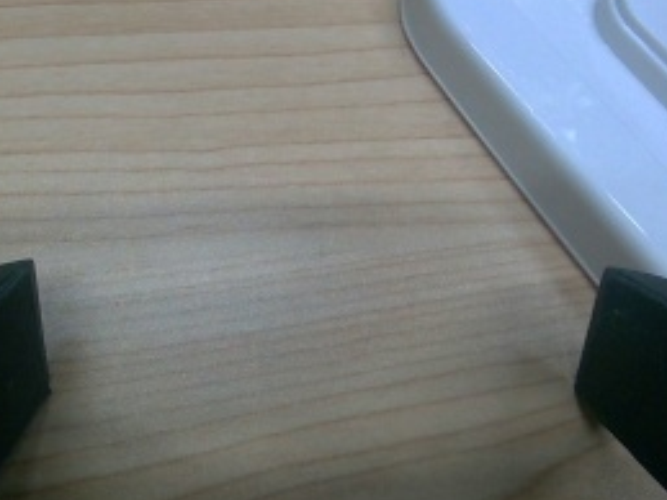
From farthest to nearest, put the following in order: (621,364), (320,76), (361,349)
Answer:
(320,76) → (361,349) → (621,364)

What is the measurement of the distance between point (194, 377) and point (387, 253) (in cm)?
4.4

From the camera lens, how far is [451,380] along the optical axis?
0.10 m

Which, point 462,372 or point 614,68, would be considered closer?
point 462,372

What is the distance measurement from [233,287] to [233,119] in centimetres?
4.0

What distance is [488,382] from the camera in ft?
0.34

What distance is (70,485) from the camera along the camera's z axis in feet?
0.28

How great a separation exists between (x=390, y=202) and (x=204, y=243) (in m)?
0.04

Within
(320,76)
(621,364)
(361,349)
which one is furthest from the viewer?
(320,76)

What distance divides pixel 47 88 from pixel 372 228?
0.08 metres

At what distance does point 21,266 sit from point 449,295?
0.248ft

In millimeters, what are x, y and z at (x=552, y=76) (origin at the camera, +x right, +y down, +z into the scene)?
(44, -35, 122)

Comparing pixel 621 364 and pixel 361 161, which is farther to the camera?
pixel 361 161

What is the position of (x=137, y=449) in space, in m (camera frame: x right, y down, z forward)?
(-0.033, 0.034, 0.091)

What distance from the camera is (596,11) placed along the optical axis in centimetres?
14.1

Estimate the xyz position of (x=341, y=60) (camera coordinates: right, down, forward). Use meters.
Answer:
(0.001, -0.045, 0.135)

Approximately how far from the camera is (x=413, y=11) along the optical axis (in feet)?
0.45

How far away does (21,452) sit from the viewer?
0.09 meters

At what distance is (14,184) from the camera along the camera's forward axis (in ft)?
0.36

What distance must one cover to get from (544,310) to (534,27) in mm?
62

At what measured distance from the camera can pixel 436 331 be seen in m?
0.11

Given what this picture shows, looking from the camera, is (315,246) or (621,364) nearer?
(621,364)

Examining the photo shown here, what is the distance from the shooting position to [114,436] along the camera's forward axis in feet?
0.30
